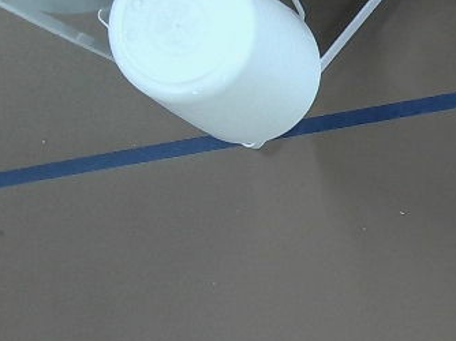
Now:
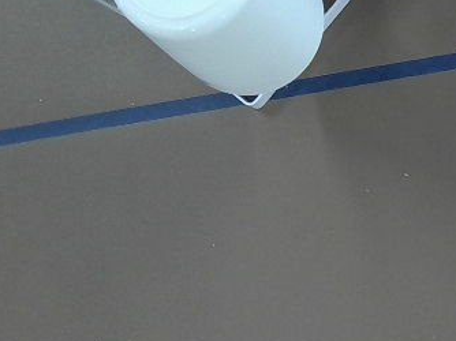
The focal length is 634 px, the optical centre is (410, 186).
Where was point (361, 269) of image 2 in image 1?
[359, 306]
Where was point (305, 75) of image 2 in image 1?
[303, 119]
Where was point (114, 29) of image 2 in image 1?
[115, 71]
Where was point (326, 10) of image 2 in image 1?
[323, 54]
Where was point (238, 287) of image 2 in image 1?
[238, 324]
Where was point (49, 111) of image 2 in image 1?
[52, 152]
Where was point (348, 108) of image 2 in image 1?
[345, 148]
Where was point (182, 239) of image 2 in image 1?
[182, 277]
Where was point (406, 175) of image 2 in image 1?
[402, 213]
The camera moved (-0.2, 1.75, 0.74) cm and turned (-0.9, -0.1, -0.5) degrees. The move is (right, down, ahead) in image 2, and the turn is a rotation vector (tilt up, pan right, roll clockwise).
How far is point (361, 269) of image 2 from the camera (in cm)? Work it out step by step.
In image 1: (359, 306)
Lens distortion: small
With the camera's turn undone = (359, 306) rotated by (0.9, 0.1, 0.5) degrees = (359, 295)
Shift in y = 295 - 269 = 26 px
Pixels from centre = 295 - 186 = 109 px
Depth = (focal length * move down - pixels from centre * move ahead) / shift = (634 * 1.75 - 109 * 0.74) / 26 = (1109.5 - 80.66) / 26 = 1028.84 / 26 = 39.6 cm
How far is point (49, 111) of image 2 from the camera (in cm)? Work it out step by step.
In image 1: (52, 152)
Lens distortion: small
With the camera's turn undone = (52, 152) rotated by (0.9, 0.1, 0.5) degrees = (53, 139)
Shift in y = 139 - 111 = 28 px
Pixels from centre = 139 - 186 = -47 px
Depth = (focal length * move down - pixels from centre * move ahead) / shift = (634 * 1.75 - (-47) * 0.74) / 28 = (1109.5 - (-34.78)) / 28 = 1144.28 / 28 = 40.9 cm
